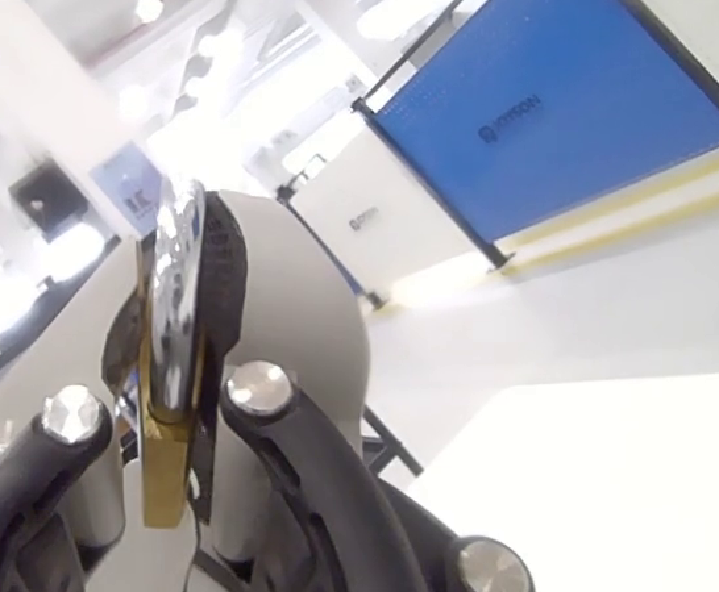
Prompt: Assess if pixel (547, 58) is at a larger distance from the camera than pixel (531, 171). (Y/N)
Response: N

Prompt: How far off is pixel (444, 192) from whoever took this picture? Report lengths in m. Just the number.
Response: 3.69

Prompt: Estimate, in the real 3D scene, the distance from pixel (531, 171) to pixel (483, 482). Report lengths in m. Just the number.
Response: 2.73

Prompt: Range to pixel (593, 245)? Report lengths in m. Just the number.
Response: 2.98

